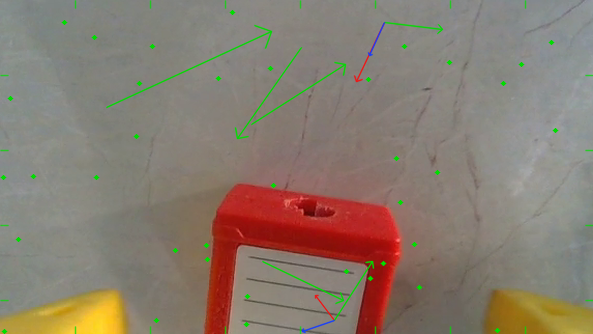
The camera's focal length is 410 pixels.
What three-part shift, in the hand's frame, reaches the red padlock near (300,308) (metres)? 0.001 meters left, 0.007 meters up and 0.006 meters back in the gripper frame.
